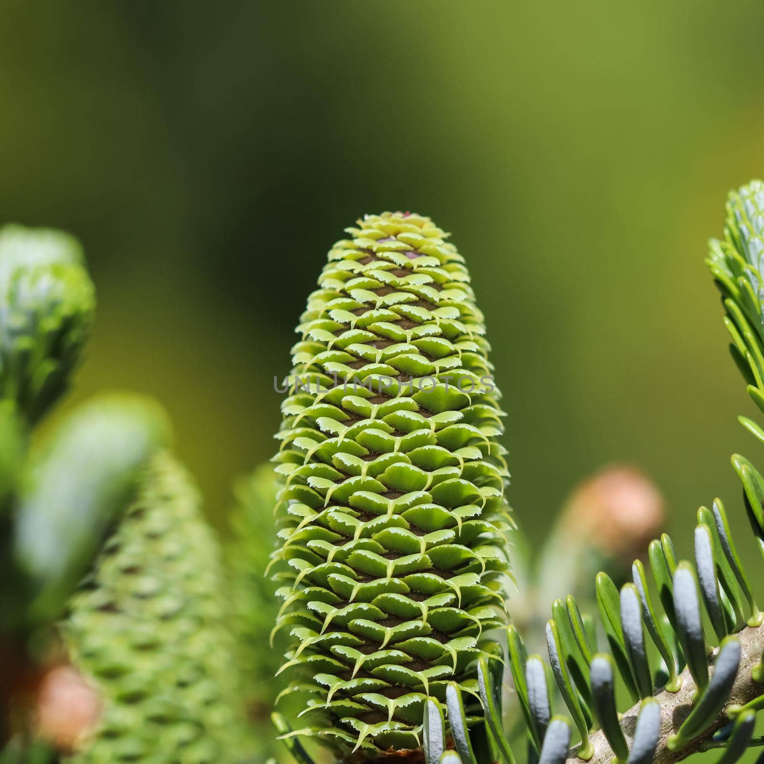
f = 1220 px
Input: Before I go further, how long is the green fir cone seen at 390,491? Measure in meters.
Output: about 0.058m
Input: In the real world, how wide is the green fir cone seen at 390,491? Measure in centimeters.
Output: about 2.3cm
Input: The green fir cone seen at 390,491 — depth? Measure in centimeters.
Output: about 13.1cm
